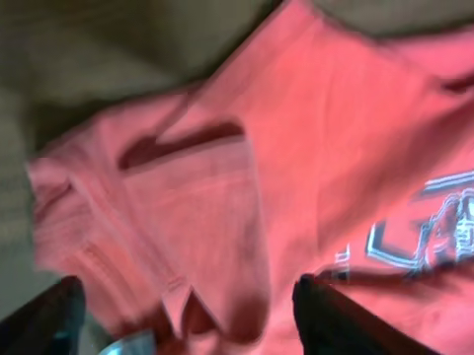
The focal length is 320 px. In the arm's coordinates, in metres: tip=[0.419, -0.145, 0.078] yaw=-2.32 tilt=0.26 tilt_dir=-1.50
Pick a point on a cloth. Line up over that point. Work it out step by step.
Cloth: at (208, 192)
Going straight down, the gripper lands at: (162, 204)
Error right in the picture ≈ 0.024 m
Error up in the picture ≈ 0.005 m
Picture right, in the arm's axes = (cos(yaw), sin(yaw)) = (cos(-2.32), sin(-2.32)) = (-0.681, -0.732)
Picture up, in the arm's axes = (-sin(yaw), cos(yaw)) = (0.732, -0.681)
Move = error right * picture right + error up * picture up = 0.024 * (-0.681, -0.732) + 0.005 * (0.732, -0.681) = (-0.013, -0.021) m
Target = tip + move = (0.419, -0.145) + (-0.013, -0.021) = (0.406, -0.166) m
Distance to move = sqrt((-0.013)^2 + (-0.021)^2) = 0.025 m
Lined up before moving (within 0.02 m)? 0.025 >= 0.02, so no
